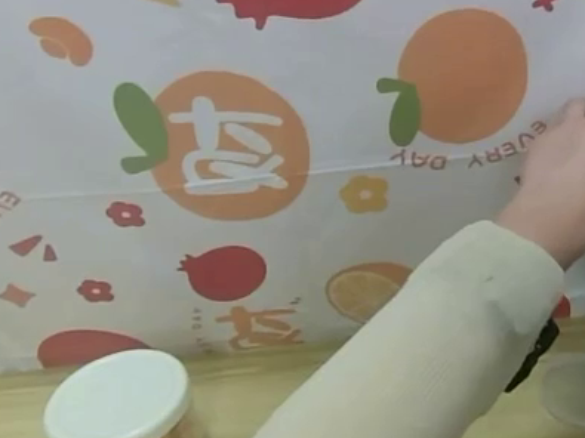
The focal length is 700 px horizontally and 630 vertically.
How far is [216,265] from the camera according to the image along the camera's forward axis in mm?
673

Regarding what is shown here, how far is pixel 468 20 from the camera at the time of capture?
1.670 ft

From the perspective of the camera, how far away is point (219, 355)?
30.15 inches

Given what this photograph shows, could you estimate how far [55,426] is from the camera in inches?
23.04

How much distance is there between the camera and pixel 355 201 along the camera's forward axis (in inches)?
24.36

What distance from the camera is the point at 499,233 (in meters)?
0.354

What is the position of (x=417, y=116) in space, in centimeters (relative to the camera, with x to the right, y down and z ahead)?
(10.1, -9.3, 56.1)

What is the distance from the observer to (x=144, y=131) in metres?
0.575

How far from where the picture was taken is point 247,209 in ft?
2.054

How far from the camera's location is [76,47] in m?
0.530
